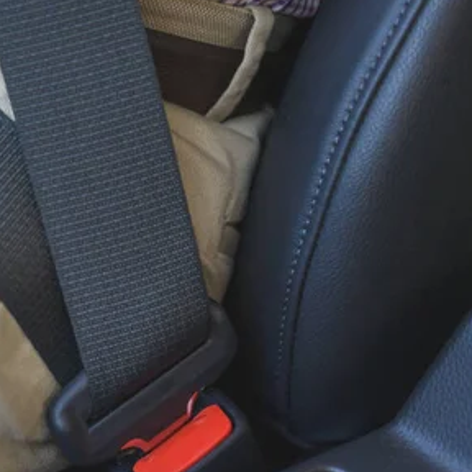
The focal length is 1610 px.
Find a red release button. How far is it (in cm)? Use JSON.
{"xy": [184, 448], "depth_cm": 50.4}
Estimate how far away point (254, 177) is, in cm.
51.5
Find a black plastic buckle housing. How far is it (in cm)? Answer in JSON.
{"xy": [140, 403], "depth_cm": 48.6}
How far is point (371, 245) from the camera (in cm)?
48.0
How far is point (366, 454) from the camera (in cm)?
48.2
